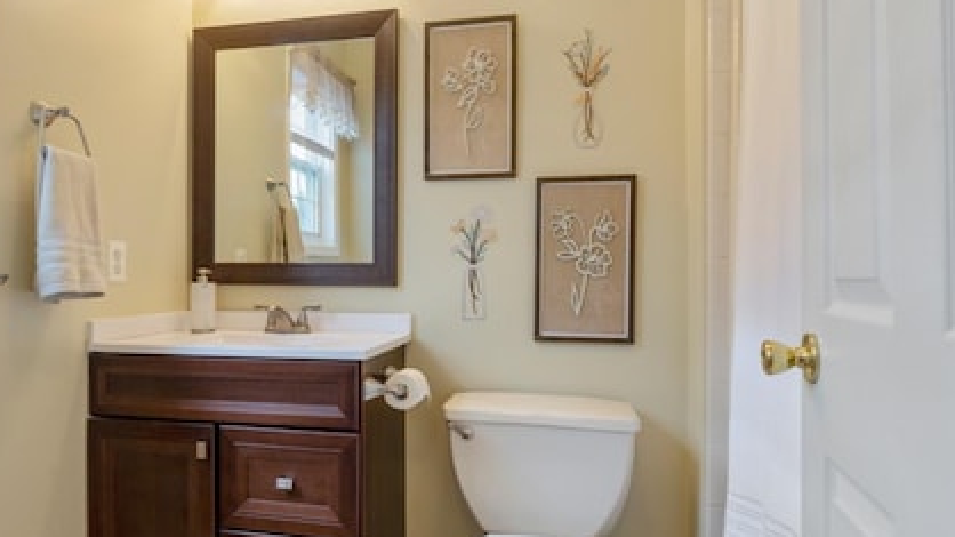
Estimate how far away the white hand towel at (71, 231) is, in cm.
144.8
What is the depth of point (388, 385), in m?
1.646
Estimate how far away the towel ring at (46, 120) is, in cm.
152.2
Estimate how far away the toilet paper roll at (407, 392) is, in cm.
165.3
